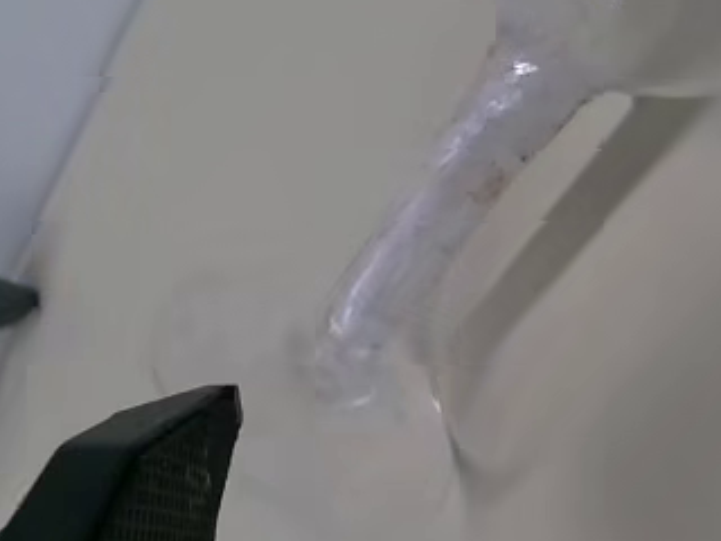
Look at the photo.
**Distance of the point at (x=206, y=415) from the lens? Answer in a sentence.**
Measured from the camera, the point at (x=206, y=415) is 9.3 centimeters away.

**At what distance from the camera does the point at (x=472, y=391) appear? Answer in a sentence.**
The camera sees the point at (x=472, y=391) at a depth of 19.5 centimeters.

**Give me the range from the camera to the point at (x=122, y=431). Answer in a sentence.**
Measured from the camera, the point at (x=122, y=431) is 8.2 centimeters away.

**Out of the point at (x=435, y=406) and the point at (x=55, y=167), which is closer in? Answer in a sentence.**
Comparing the point at (x=435, y=406) and the point at (x=55, y=167), the smaller distance from the camera belongs to the point at (x=435, y=406).

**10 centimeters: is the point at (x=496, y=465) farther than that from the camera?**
yes

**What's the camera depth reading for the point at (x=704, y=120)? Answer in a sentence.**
From where the picture was taken, the point at (x=704, y=120) is about 15.5 centimeters away.

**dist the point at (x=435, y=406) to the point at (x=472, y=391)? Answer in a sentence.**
The segment joining the point at (x=435, y=406) and the point at (x=472, y=391) has a length of 1.2 centimeters.

